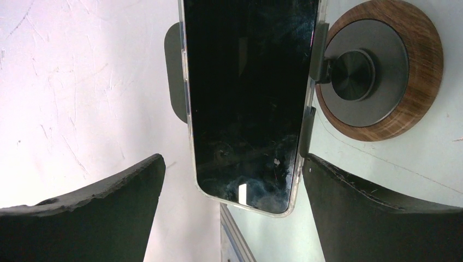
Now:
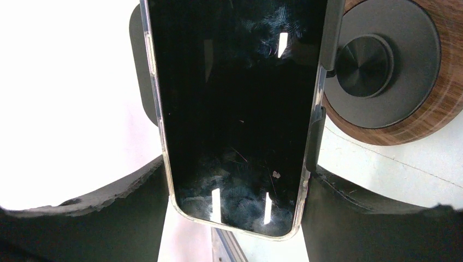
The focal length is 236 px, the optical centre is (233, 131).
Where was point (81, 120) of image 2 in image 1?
[105, 119]
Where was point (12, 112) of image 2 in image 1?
[47, 109]
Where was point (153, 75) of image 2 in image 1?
[186, 80]
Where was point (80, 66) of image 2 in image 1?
[106, 70]
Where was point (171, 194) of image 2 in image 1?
[193, 175]
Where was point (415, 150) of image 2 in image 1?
[393, 145]
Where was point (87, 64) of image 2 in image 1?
[113, 67]
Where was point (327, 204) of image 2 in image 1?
on the gripper
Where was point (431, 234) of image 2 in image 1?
on the gripper
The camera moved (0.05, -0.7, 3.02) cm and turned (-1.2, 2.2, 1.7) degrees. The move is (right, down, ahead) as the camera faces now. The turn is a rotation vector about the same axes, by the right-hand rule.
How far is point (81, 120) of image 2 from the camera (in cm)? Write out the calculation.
Match in image 1: (105, 119)
Lens distortion: small
Without the rotation = (105, 119) rotated by (1.2, -2.2, -1.7) degrees = (92, 118)
Disparity in x = 92 - 81 = 11 px
Pixels from centre = 92 - 233 = -141 px
Depth = (focal length · move right - pixels from centre · move ahead) / disparity = (236 · 0.05 - (-141) · 3.02) / 11 = (11.8 - (-425.82)) / 11 = 437.62 / 11 = 39.8 cm
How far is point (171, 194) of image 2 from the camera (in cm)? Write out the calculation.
Match in image 1: (193, 175)
Lens distortion: small
Without the rotation = (193, 175) rotated by (1.2, -2.2, -1.7) degrees = (185, 172)
Disparity in y = 172 - 194 = -22 px
Pixels from centre = 172 - 131 = 41 px
Depth = (focal length · move down - pixels from centre · move ahead) / disparity = (236 · (-0.7) - 41 · 3.02) / (-22) = (-165.2 - 123.82) / (-22) = -289.02 / (-22) = 13.1 cm
